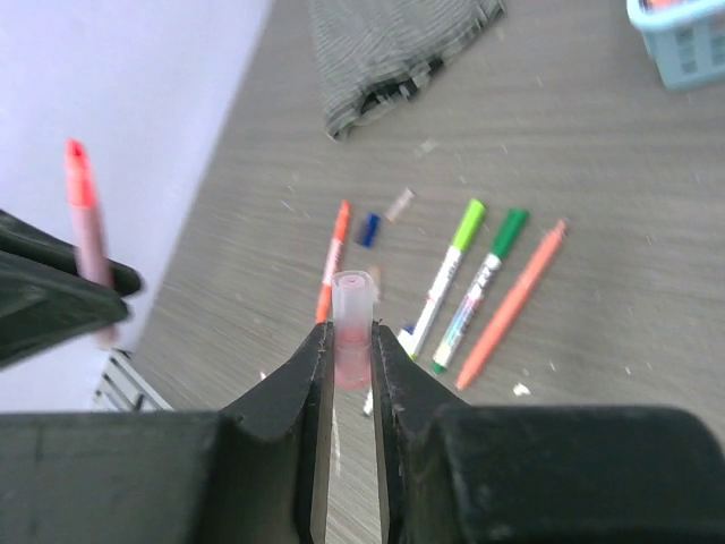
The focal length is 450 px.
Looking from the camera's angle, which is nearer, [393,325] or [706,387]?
[706,387]

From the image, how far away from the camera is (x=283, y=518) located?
0.204 ft

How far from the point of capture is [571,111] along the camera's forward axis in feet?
1.122

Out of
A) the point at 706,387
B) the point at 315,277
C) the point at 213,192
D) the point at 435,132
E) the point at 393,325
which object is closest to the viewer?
the point at 706,387

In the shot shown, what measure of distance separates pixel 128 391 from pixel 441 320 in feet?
1.734

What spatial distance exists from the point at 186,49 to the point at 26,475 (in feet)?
2.697

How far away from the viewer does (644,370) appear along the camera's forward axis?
0.871 feet

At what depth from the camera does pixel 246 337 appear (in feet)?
1.716

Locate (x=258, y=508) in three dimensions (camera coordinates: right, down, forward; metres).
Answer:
(-0.012, 0.028, 0.053)

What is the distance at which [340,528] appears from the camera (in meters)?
0.369

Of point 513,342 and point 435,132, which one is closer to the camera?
point 513,342

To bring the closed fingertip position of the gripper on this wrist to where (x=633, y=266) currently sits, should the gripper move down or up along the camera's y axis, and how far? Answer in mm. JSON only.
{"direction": "up", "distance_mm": 24}

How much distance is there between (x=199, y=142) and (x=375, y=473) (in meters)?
0.629

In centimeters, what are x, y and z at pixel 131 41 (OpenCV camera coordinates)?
(-33.6, -35.3, 65.9)

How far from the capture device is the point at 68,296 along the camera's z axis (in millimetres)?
192

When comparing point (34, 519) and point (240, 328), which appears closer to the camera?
point (34, 519)

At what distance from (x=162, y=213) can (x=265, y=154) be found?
249 mm

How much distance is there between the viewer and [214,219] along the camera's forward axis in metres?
0.651

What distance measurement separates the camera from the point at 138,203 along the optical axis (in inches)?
28.23

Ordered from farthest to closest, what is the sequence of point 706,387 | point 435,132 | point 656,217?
point 435,132
point 656,217
point 706,387

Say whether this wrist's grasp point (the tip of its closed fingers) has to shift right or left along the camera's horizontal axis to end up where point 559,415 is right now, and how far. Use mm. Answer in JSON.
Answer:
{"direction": "right", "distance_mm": 18}

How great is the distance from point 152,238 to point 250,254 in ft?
0.903

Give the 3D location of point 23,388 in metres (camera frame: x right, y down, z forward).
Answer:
(-0.502, 0.167, 0.663)

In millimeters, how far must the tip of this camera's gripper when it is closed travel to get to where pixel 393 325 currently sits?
248

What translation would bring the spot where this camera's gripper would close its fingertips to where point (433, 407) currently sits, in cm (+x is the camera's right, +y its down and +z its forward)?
(1.6, 0.5, -7.1)

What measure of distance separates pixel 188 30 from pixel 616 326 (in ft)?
2.455

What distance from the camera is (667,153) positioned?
291 millimetres
